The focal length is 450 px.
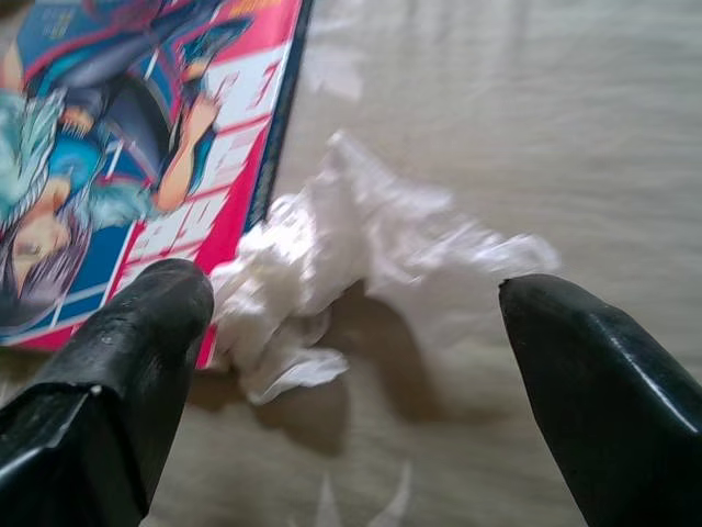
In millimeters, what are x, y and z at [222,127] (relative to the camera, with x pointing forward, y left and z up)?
(179, 52, 55)

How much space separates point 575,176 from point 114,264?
0.175 metres

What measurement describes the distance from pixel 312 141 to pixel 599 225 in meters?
0.113

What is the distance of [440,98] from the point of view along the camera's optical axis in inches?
7.20

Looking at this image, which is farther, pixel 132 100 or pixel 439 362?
pixel 132 100

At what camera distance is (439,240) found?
0.109 m

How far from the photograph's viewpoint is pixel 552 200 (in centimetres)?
15.8

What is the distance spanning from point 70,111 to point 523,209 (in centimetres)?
19.5

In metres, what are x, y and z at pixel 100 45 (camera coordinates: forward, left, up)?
(0.204, 0.116, 0.102)

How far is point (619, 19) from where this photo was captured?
0.187m

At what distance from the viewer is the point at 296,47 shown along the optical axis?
7.68 inches

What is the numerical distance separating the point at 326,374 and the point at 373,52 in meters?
0.143

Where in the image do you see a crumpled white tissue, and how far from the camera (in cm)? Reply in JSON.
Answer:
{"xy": [330, 276], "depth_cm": 12.7}

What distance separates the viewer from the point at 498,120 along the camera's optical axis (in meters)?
0.175

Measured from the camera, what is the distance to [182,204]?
169 millimetres

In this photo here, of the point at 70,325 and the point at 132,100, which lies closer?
the point at 70,325

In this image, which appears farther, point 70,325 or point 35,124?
point 35,124

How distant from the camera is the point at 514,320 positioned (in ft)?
0.305
